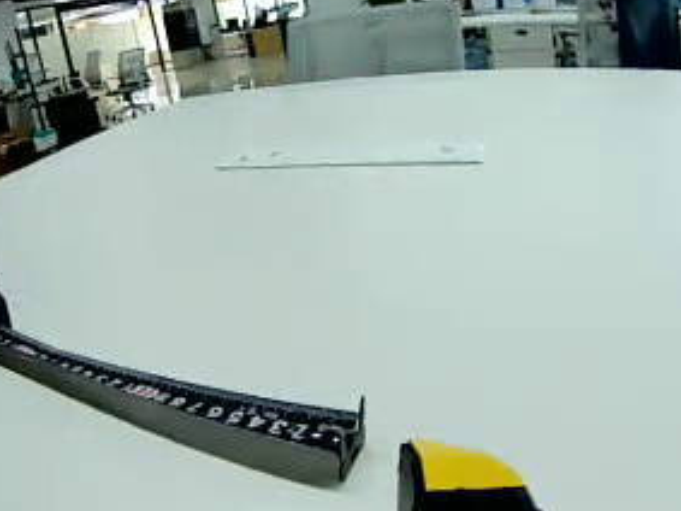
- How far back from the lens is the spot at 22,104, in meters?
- Estimated at 4.18 meters.
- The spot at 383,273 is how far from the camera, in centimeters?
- It's 31 centimeters away.
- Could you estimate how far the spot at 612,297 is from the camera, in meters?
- It's 0.26 meters away.
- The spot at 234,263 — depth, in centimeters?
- Its depth is about 34 centimeters.
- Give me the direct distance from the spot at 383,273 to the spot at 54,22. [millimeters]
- About 5614 millimeters apart.
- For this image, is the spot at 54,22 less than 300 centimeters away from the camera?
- no
